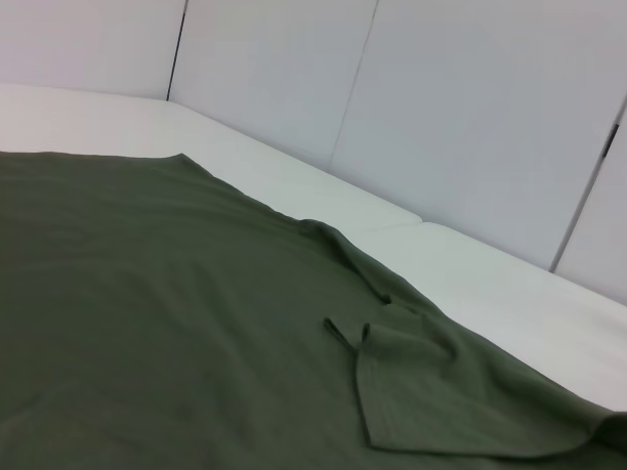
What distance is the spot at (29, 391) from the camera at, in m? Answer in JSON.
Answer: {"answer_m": 0.313}
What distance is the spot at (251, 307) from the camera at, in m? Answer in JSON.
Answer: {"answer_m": 0.472}
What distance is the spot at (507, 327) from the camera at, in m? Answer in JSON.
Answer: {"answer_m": 0.597}
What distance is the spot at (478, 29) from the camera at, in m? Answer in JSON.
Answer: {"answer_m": 0.869}
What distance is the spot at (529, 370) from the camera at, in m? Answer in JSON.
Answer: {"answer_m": 0.475}
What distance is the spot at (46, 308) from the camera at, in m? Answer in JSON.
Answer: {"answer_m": 0.393}
